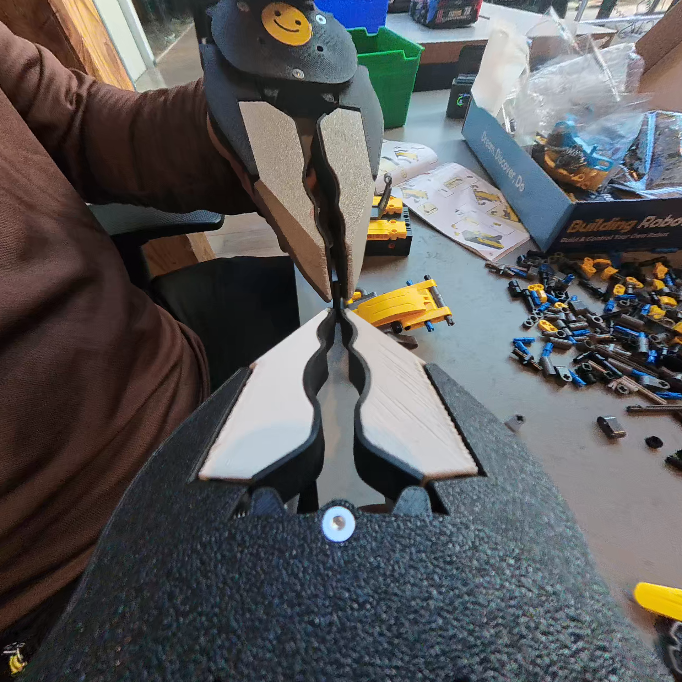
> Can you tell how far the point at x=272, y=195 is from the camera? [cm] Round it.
13 cm
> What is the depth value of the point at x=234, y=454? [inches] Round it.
3 in
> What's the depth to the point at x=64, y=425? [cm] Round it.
19 cm
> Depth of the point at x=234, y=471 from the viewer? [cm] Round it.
6 cm
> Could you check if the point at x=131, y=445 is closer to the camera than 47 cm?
yep
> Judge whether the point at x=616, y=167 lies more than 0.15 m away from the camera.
yep
